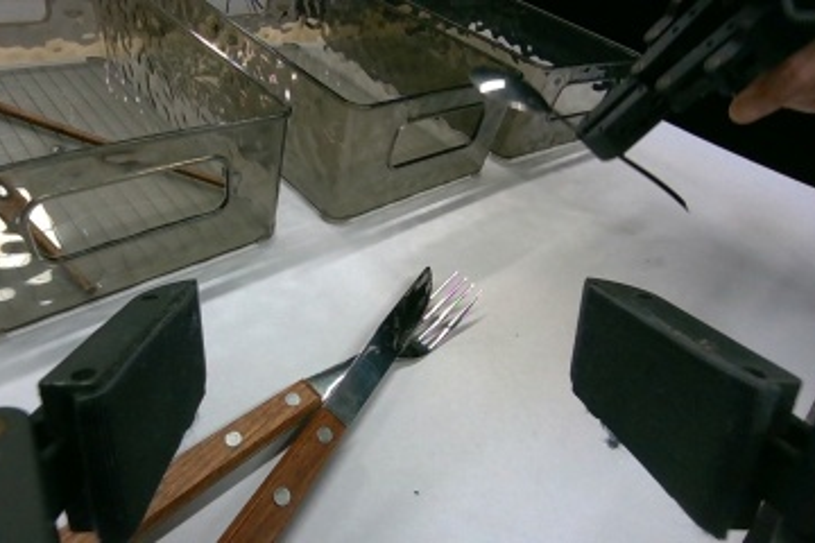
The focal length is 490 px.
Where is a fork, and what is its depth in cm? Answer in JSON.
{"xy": [268, 424], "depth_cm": 18.1}
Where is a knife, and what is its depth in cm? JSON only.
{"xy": [338, 403], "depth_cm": 19.4}
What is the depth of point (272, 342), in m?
0.223
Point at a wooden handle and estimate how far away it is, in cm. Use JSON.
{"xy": [288, 480], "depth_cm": 16.7}
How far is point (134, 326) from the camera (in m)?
0.077
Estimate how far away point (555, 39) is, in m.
0.476
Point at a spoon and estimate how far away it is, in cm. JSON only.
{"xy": [501, 84], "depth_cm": 25.7}
